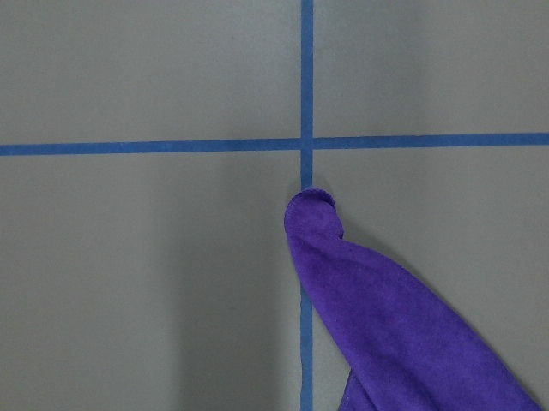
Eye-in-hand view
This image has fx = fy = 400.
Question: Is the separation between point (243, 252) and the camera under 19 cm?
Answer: No

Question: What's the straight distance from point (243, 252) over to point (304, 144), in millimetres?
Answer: 104 mm

